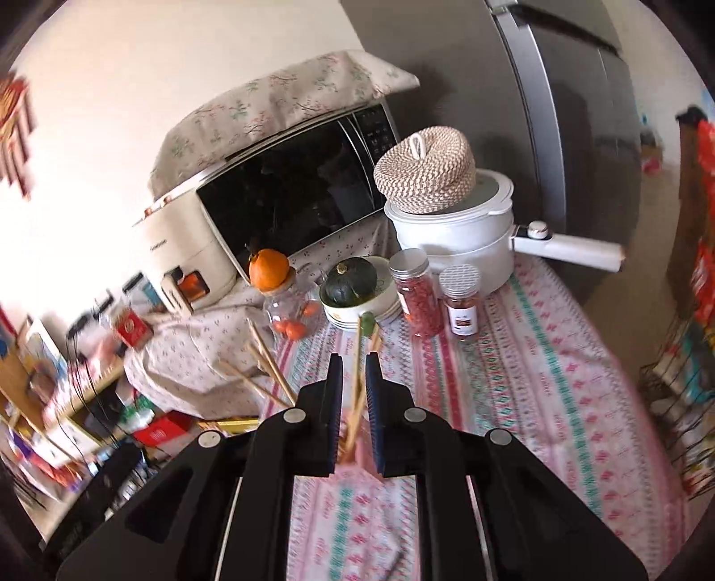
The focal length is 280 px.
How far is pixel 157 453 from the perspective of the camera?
0.813 metres

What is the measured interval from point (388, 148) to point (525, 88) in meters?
0.353

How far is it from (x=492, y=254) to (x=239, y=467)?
0.458 m

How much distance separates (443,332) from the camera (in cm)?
46.5

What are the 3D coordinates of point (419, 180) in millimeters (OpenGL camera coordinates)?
(94, 161, -354)

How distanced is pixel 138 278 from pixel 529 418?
1.068 meters

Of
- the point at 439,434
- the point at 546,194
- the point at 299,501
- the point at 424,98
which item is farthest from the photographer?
the point at 424,98

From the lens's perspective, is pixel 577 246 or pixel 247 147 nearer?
pixel 577 246

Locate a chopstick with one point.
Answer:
(359, 379)

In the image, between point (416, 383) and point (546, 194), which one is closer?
point (416, 383)

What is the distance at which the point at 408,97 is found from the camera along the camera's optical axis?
26.30 inches

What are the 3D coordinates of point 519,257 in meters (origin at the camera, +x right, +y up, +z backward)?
(0.365, 0.083, -0.519)

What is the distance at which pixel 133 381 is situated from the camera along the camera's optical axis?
61.6 centimetres

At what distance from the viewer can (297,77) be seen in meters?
0.425

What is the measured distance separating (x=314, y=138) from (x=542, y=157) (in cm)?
48.3

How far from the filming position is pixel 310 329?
0.600 metres

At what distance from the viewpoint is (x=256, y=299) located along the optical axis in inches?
26.30

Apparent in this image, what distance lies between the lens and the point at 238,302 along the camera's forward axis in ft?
2.186
